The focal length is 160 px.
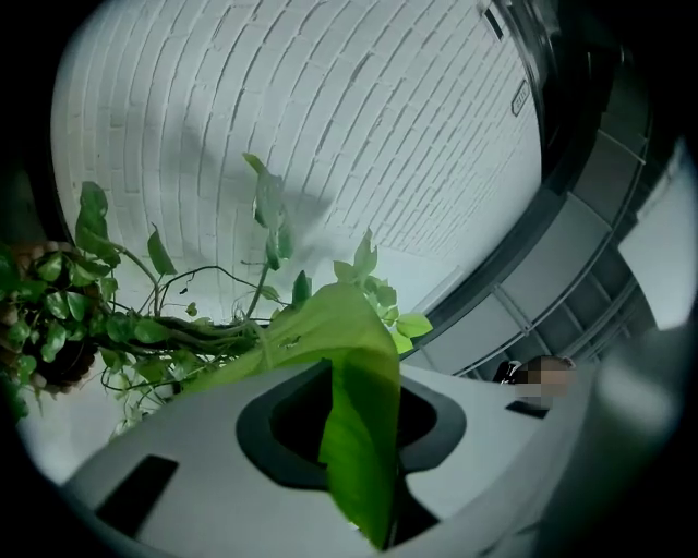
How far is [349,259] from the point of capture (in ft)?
2.839

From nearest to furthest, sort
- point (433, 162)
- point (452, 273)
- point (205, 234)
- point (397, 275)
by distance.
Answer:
1. point (205, 234)
2. point (433, 162)
3. point (397, 275)
4. point (452, 273)

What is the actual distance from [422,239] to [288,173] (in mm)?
840

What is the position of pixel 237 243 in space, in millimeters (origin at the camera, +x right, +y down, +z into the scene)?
(-429, -131, 563)

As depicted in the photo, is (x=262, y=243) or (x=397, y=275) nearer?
(x=262, y=243)

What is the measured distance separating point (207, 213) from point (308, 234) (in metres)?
0.385

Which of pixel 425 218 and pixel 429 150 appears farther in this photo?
pixel 425 218

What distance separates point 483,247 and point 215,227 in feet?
7.288

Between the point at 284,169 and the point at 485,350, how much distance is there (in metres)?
2.413

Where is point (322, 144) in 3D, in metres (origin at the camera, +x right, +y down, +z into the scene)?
(-0.080, -0.420, 0.433)

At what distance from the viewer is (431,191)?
0.717 metres

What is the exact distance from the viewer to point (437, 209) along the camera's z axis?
82.6cm

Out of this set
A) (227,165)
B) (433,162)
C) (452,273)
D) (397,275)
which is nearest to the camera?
(227,165)

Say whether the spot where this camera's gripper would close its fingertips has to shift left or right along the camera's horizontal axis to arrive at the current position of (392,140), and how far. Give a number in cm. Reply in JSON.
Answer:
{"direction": "right", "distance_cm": 15.4}

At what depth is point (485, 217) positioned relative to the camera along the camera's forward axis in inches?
42.58

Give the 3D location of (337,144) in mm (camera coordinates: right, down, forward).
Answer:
(-32, -432, 448)

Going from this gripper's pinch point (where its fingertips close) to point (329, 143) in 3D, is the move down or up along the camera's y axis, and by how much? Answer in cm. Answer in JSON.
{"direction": "up", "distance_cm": 48.1}

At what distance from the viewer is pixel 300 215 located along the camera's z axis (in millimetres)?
587

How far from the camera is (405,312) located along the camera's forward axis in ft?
6.119

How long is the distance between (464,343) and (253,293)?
2.299 meters

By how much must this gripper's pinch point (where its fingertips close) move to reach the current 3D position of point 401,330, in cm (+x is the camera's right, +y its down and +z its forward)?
(23.2, 18.5, 57.6)

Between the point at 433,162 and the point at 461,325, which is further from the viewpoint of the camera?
the point at 461,325

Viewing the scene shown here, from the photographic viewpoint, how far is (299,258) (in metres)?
0.736

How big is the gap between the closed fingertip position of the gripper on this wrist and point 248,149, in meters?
0.578

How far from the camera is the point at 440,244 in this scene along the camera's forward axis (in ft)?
3.582

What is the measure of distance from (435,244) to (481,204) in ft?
1.547

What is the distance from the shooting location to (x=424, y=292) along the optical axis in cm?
165.9
